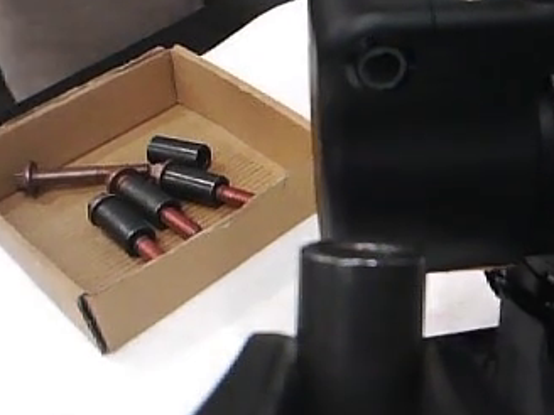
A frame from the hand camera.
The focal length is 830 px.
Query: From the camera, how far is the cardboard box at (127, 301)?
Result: 38.4 centimetres
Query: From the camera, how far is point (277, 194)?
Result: 41.7 centimetres
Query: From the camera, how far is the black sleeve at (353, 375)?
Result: 10.8 centimetres
